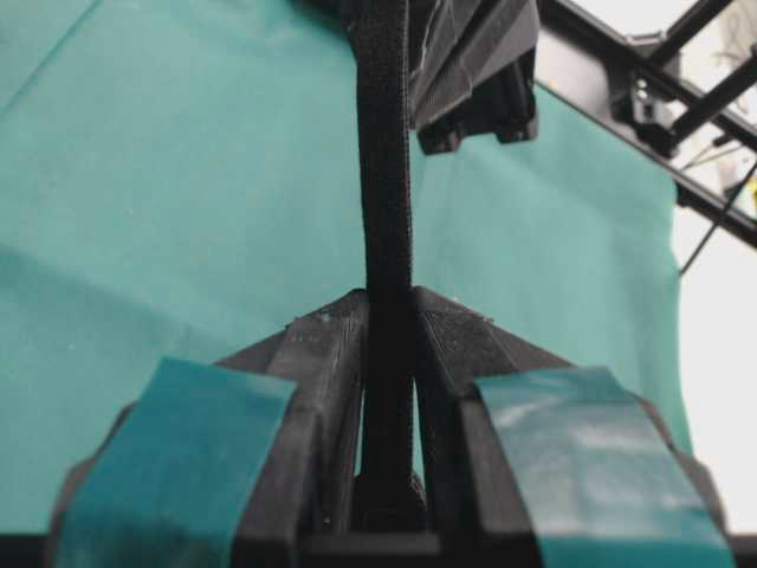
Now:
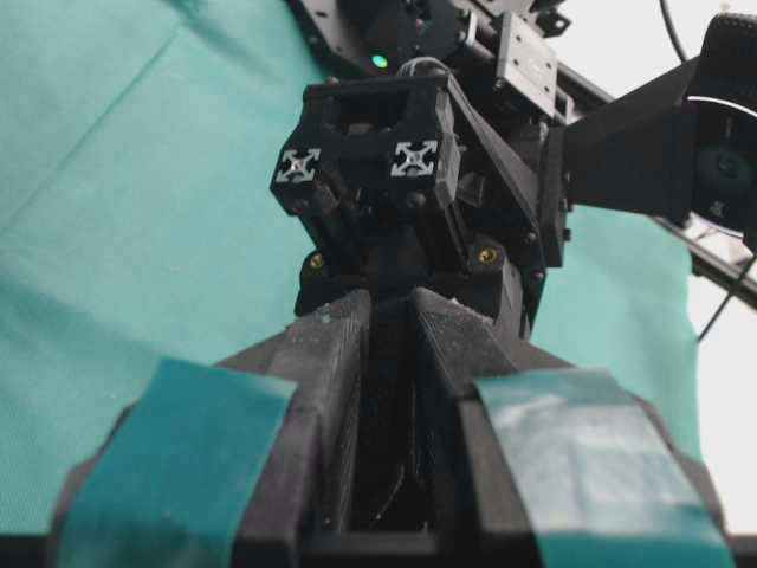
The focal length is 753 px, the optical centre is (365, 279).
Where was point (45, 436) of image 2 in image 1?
out of view
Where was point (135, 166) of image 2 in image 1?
[90, 103]
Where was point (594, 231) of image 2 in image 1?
[577, 163]
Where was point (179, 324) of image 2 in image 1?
[139, 270]
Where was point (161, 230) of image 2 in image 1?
[119, 171]
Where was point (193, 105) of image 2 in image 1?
[152, 36]
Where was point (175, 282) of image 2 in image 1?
[135, 226]
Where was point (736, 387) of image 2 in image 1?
[717, 320]
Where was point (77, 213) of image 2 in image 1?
[29, 155]
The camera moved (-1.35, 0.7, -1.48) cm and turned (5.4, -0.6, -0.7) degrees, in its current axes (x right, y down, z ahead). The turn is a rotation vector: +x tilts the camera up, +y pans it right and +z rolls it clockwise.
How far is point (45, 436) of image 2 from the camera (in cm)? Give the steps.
Same point in image 1: out of view, so can't triangulate
Estimated depth ≈ 35.0 cm
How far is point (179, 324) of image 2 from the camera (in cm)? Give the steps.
Same point in image 1: (139, 270)
Lens distortion: small
With the camera's turn undone = (139, 270) rotated by (-5.4, 0.6, 0.7) degrees = (147, 338)
Disparity in x = 147 − 179 = -32 px
Pixels from centre = 147 − 365 = -218 px
Depth = (focal length × move right − pixels from centre × move ahead) ÷ disparity = (753 × (-1.35) − (-218) × (-1.48)) ÷ (-32) = (-1016.55 − 322.64) ÷ (-32) = -1339.19 ÷ (-32) = 41.8 cm
